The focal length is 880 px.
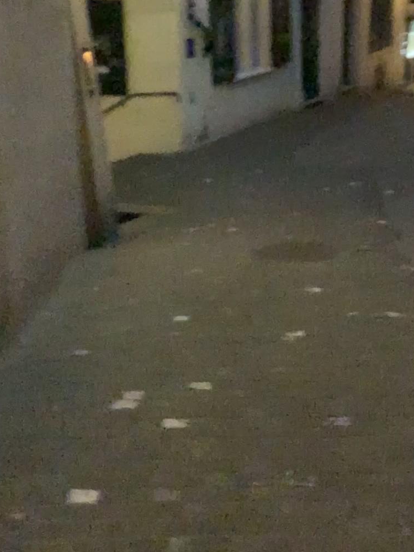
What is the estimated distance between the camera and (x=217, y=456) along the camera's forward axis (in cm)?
332

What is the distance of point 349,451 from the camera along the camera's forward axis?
3345 mm

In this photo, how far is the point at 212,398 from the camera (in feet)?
12.7

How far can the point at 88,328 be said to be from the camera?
16.0ft

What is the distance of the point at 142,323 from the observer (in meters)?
4.92

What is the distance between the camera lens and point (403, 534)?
276 cm

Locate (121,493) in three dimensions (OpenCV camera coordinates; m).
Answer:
(-0.28, 0.71, 3.05)

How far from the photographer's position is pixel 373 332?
187 inches

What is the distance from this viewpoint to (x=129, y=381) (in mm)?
4090

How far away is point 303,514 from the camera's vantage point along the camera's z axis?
2.90m
